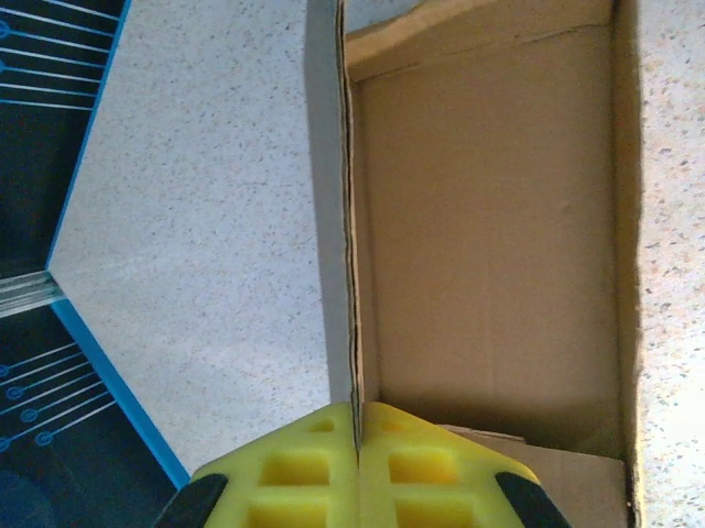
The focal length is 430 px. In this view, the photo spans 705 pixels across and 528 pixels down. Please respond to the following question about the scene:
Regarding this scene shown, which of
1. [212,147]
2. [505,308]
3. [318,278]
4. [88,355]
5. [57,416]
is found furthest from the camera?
[88,355]

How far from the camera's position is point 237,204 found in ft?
1.286

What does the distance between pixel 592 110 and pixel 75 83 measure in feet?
1.614

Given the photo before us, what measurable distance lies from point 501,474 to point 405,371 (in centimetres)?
25.7

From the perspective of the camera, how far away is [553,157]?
246 millimetres

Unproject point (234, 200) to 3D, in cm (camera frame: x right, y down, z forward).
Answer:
(-11.0, -6.2, 39.3)

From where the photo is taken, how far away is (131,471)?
0.580 meters

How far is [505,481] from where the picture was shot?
6.2 centimetres

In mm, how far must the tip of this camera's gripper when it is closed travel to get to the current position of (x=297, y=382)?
328

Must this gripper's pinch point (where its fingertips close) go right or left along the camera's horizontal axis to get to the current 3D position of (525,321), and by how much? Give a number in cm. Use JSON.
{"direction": "right", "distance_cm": 10.7}

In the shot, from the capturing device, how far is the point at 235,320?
43.3cm

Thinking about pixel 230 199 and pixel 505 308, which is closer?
pixel 505 308

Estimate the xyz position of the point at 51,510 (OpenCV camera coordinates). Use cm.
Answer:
(-35.9, 28.8, 50.6)

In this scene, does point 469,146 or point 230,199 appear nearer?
point 469,146

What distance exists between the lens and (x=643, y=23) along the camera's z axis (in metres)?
0.216

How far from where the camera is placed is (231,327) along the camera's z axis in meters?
0.438

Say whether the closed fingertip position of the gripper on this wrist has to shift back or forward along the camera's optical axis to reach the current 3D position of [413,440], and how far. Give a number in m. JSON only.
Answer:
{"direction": "back", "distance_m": 0.017}

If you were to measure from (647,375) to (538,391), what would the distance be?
0.204 ft

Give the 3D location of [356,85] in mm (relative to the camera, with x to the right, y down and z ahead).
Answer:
(1, -126, 295)

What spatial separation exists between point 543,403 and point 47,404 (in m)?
0.618

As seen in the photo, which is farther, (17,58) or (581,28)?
(17,58)

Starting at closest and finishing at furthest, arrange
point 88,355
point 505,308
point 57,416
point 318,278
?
point 505,308
point 318,278
point 57,416
point 88,355

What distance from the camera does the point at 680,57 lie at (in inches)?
8.37

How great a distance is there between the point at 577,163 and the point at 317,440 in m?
0.229

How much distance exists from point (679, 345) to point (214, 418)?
448 mm

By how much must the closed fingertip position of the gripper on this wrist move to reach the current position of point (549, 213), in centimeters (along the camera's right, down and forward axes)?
(11.4, -6.7, 16.0)

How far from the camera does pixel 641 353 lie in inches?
9.94
